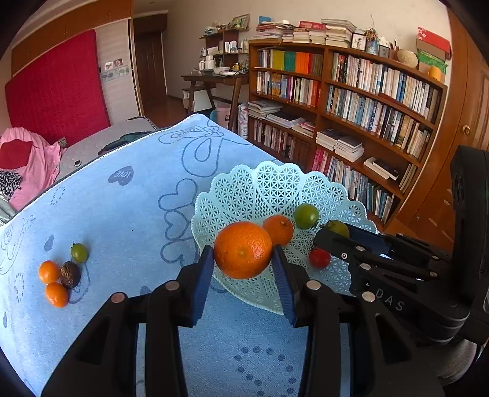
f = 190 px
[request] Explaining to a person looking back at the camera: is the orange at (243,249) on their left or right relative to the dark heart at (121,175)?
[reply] left
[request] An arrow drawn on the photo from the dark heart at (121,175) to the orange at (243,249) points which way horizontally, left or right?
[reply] right
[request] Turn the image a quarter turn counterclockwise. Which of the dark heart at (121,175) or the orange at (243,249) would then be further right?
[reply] the orange
